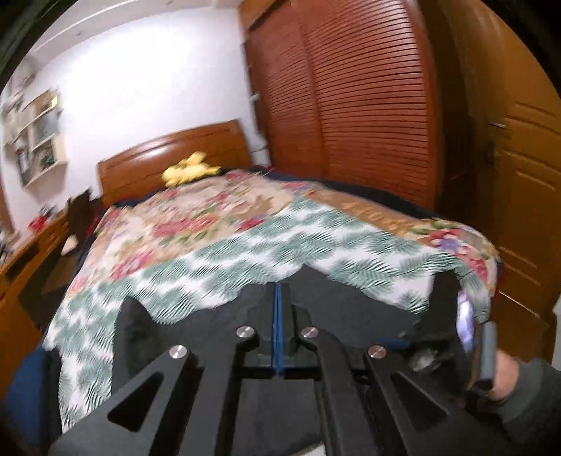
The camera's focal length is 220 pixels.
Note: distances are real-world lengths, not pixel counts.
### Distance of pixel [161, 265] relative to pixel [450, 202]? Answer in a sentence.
The actual distance between pixel [450, 202] and pixel [161, 265] is close to 1187 mm.

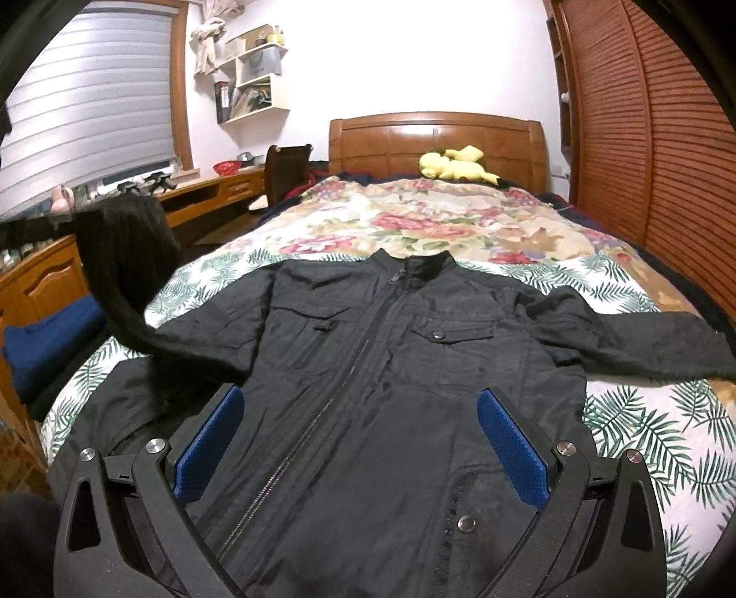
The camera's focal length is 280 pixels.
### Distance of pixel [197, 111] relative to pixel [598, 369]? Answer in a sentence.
The actual distance between pixel [598, 369] and pixel [197, 111] is close to 2438 mm.

